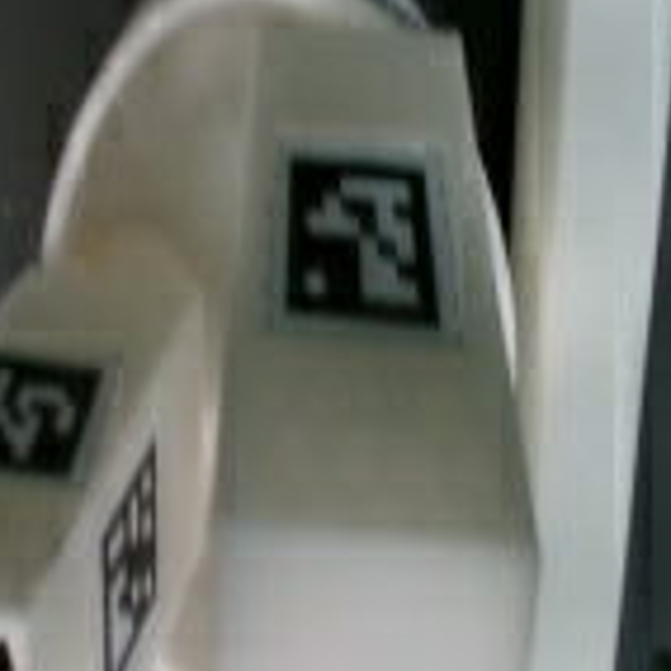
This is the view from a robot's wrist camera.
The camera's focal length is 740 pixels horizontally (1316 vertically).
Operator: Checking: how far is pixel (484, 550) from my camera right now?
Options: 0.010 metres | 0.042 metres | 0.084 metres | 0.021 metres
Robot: 0.084 metres
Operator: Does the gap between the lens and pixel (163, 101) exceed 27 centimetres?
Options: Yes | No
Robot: No
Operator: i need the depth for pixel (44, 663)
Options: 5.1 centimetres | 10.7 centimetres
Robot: 10.7 centimetres
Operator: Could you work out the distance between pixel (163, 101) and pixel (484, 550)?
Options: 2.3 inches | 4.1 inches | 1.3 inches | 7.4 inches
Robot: 4.1 inches
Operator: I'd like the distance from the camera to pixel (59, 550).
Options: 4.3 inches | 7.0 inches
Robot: 4.3 inches
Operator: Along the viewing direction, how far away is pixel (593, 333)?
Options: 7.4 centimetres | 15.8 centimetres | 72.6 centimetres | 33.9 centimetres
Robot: 15.8 centimetres
